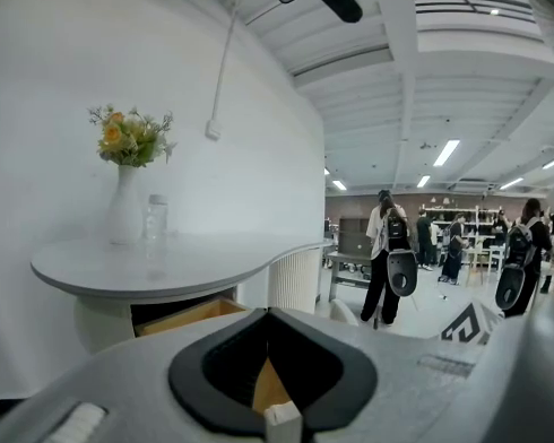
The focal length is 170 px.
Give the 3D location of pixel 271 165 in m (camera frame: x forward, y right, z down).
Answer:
(1.336, -0.039, -0.452)

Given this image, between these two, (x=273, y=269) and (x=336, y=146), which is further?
(x=336, y=146)

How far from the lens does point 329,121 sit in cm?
257.3

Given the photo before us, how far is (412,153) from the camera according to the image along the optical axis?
3.196 metres

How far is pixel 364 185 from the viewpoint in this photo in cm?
554.5

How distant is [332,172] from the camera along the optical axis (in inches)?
190.05

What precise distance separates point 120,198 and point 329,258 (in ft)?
8.071

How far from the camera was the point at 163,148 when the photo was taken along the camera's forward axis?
386 mm

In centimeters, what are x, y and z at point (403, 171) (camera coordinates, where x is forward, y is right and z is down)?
(426.9, 367.7, -147.5)

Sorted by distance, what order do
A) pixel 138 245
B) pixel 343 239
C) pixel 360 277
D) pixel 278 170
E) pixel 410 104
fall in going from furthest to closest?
pixel 360 277 > pixel 343 239 > pixel 410 104 > pixel 278 170 > pixel 138 245

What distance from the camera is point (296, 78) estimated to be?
1.645m

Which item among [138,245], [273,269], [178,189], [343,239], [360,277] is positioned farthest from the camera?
[360,277]

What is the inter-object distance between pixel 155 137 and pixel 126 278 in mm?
361

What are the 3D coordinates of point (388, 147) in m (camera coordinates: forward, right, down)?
(3.150, 2.388, -1.589)

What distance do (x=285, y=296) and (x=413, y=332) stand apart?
5.682ft

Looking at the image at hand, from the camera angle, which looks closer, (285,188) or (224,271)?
(224,271)

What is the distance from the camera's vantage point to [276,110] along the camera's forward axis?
1.378 meters

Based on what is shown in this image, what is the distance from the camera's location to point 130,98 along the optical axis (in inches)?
18.69

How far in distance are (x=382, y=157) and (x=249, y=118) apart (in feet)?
12.735

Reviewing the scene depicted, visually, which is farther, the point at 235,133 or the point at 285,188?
the point at 285,188

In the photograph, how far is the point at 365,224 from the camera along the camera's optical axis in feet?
7.915

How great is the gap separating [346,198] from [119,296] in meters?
6.159

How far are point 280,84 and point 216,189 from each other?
1.371 m
